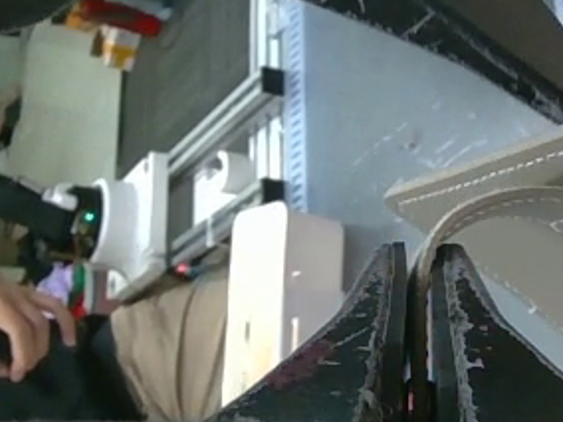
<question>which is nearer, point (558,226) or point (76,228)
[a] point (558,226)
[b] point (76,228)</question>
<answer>a</answer>
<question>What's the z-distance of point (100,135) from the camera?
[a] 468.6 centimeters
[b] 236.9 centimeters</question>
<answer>a</answer>
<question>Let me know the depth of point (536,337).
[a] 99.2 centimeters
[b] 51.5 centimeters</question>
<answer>b</answer>
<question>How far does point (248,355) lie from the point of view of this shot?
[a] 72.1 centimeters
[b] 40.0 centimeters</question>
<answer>a</answer>
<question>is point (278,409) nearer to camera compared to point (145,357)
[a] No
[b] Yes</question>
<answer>b</answer>
